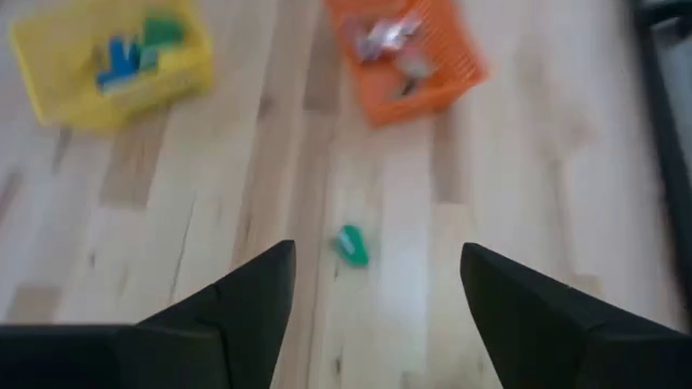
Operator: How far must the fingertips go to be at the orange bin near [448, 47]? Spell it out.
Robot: thirty centimetres
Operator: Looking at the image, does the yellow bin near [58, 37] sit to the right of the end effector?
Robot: nope
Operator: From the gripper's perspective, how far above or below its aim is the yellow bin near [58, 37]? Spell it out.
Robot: eight centimetres up
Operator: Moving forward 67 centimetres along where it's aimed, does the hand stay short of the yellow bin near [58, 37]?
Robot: nope
